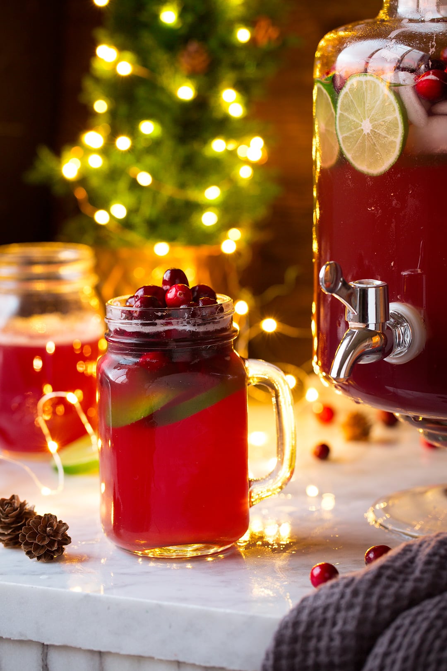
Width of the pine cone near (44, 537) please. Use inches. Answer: Somewhere near 1.0 inches.
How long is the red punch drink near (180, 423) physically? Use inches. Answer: My estimate is 5.9 inches.
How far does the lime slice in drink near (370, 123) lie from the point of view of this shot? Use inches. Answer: 25.8 inches.
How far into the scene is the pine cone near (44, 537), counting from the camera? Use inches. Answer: 26.7 inches, roughly.
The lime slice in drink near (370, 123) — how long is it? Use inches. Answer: My estimate is 2.1 inches.
